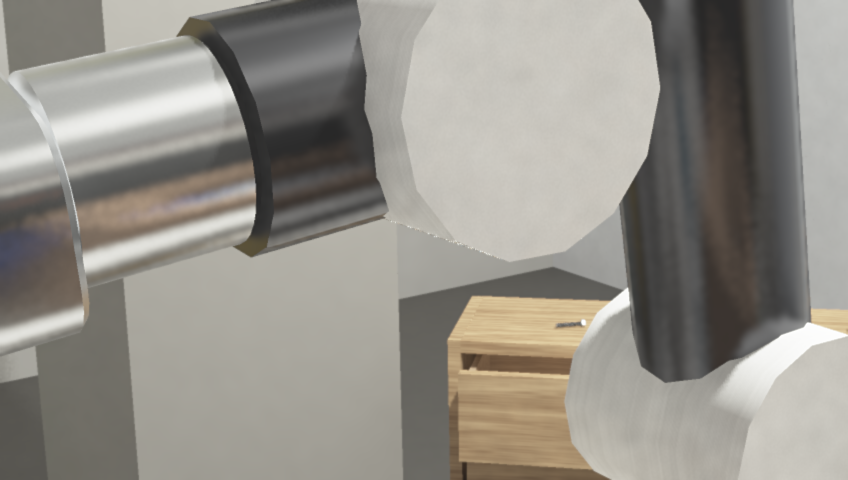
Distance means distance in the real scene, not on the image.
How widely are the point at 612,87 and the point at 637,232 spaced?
0.413ft

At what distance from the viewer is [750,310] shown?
0.482 meters

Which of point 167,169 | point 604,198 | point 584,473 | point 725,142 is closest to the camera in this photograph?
point 167,169

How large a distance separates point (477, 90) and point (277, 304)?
133.9 centimetres

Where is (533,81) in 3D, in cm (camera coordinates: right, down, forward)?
(2.9, -4.2, 35.9)

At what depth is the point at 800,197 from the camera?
1.602ft

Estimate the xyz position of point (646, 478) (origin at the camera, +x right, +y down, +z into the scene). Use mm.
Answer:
(85, 91, 517)

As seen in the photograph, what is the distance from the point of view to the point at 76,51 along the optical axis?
64.09 inches

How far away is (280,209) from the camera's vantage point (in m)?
0.349

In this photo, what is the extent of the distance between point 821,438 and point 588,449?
9.5cm

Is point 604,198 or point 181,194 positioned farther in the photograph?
point 604,198

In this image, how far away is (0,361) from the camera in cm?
370.9

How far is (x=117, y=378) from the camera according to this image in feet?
5.456

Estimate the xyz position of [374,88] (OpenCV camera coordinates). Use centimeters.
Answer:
(-1.3, -3.9, 34.9)

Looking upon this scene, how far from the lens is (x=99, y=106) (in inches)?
12.96

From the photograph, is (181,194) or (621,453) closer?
(181,194)

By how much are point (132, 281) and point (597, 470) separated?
1.098m

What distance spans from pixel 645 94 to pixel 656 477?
0.185m

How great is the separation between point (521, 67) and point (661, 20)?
113mm

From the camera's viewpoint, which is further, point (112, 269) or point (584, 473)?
point (584, 473)

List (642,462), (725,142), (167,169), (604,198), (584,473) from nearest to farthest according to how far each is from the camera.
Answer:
(167,169) < (604,198) < (725,142) < (642,462) < (584,473)

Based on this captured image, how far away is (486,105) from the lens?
35.2cm

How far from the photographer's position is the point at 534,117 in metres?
0.362
